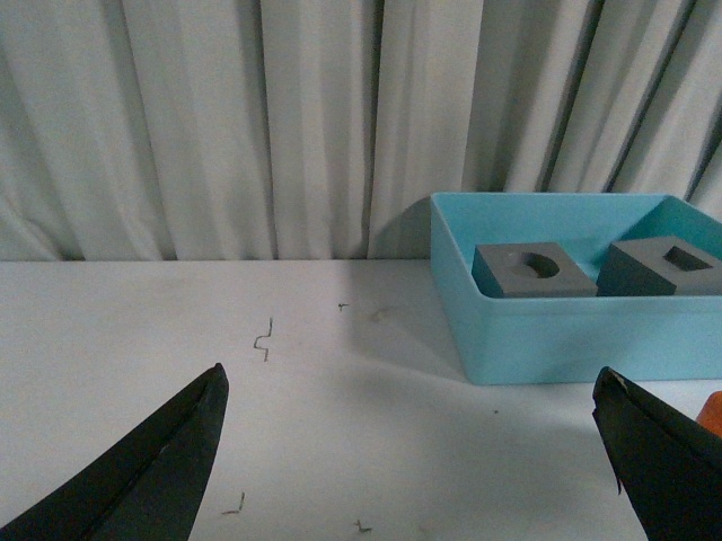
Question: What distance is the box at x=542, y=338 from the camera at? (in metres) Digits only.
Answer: 0.383

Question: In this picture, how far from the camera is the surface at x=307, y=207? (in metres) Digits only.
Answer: 0.565

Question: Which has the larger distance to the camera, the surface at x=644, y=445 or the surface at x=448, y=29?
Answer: surface at x=448, y=29

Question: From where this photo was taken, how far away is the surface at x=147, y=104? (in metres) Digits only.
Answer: 0.483

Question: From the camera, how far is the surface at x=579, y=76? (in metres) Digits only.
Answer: 0.503

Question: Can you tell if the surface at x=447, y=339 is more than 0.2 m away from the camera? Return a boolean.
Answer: True

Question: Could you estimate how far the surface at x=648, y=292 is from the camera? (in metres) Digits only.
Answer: 0.451

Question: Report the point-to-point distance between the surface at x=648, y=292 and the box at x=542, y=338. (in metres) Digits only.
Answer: 0.157

